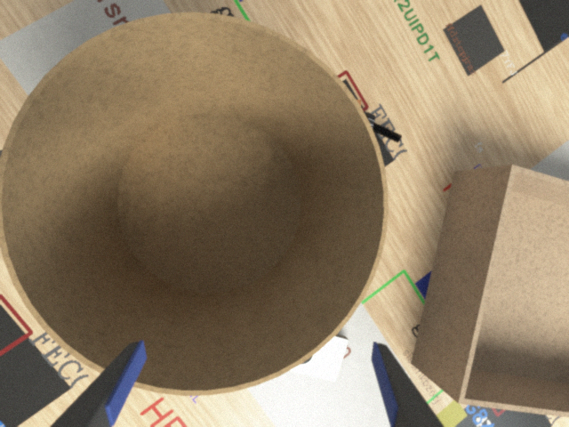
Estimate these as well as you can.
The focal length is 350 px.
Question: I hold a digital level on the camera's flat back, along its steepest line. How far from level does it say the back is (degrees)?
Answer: 11°

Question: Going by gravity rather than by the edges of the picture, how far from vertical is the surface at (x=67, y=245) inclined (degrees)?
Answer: 4°

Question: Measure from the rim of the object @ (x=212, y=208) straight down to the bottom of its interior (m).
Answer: 0.136 m

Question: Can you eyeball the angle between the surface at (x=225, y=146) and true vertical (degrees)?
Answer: 90°

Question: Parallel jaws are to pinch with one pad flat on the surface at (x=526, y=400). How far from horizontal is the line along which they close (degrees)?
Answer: 0°

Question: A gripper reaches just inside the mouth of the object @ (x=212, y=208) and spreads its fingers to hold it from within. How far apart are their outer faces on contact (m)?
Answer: 0.177 m

